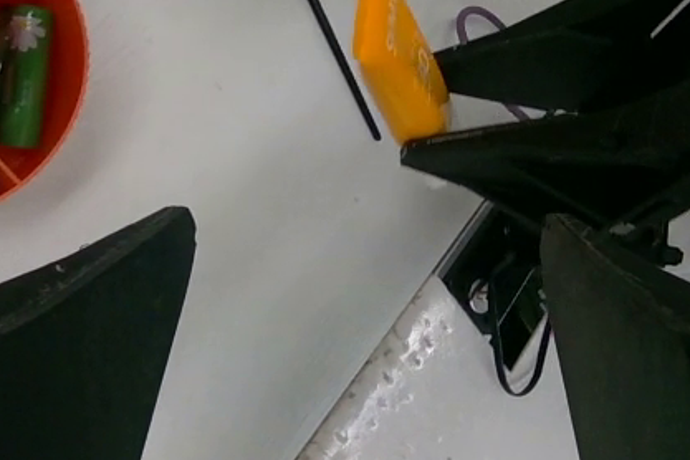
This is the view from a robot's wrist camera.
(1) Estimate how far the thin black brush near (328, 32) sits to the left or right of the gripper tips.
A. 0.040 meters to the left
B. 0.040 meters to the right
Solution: A. 0.040 meters to the left
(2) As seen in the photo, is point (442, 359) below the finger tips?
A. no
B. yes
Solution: B. yes
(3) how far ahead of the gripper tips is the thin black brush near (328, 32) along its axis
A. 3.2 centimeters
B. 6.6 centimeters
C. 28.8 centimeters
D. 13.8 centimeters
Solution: C. 28.8 centimeters
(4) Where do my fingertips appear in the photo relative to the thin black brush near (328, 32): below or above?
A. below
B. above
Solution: A. below
